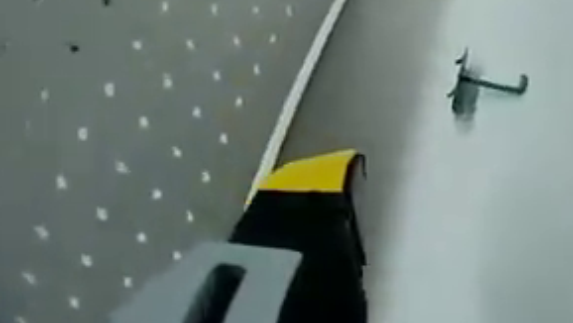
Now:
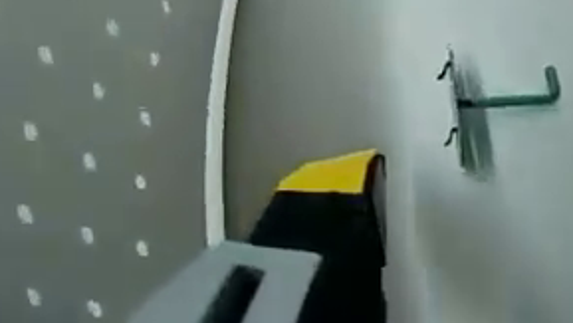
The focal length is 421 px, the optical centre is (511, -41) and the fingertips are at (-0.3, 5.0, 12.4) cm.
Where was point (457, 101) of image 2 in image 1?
[460, 76]
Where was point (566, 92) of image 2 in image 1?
[531, 90]
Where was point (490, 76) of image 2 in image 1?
[489, 70]
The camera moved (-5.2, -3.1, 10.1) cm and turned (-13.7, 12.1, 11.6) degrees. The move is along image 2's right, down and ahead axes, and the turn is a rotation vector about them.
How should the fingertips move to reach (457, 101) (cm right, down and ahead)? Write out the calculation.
In image 1: (460, 76)
Lens distortion: small
Without the rotation = (460, 76) rotated by (13.7, -12.1, -11.6) degrees = (385, -8)
Disparity in y = -8 - 101 = -109 px
Pixels from centre = -8 - (-41) = 33 px
Depth = (focal length · move down - pixels from centre · move ahead) / disparity = (421 · (-3.1) - 33 · 10.1) / (-109) = (-1305.1 - 333.3) / (-109) = -1638.4 / (-109) = 15.0 cm
Right of the camera ≈ -2.0 cm
Down from the camera ≈ 5.3 cm
Offset = (right, down, depth) - fingertips = (-2.0, 5.3, 15.0) - (-0.3, 5.0, 12.4) = (-1.7, 0.3, 2.6) cm
Between the fingers? no
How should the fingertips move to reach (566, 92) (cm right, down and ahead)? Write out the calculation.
In image 1: (531, 90)
Lens distortion: small
Without the rotation = (531, 90) rotated by (13.7, -12.1, -11.6) degrees = (458, -11)
Disparity in x = 458 - 566 = -108 px
Pixels from centre = 458 - 511 = -53 px
Depth = (focal length · move right - pixels from centre · move ahead) / disparity = (421 · (-5.2) - (-53) · 10.1) / (-108) = (-2189.2 - (-535.3)) / (-108) = -1653.9 / (-108) = 15.3 cm
Right of the camera ≈ 2.1 cm
Down from the camera ≈ 5.1 cm
Offset = (right, down, depth) - fingertips = (2.1, 5.1, 15.3) - (-0.3, 5.0, 12.4) = (2.4, 0.1, 2.9) cm
Between the fingers? no
